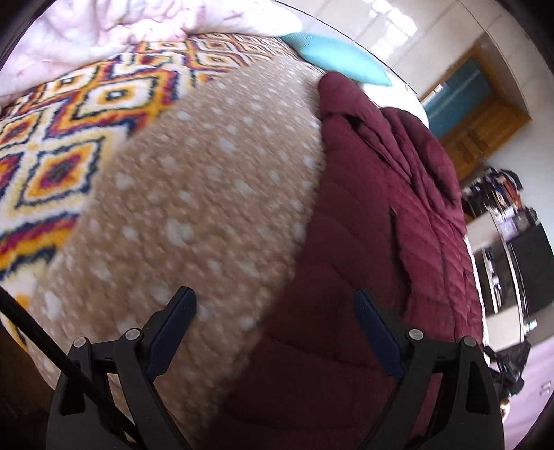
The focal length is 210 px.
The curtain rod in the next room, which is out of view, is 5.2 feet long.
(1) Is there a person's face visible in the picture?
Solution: No, there is no face visible in the picture.
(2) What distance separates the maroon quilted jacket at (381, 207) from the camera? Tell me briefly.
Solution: 22.1 cm, roughly.
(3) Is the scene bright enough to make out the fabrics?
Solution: Yes, the scene is lit well enough to make out the colours and patterns of the fabrics.
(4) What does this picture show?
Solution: Two dark gripper fingers reach over layered fabrics, including a maroon cloth, a speckled beige cover and a colourful geometric-patterned cover, with a light blue item in the background.
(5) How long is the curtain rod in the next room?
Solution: The curtain rod in the next room is 5.2 feet long.
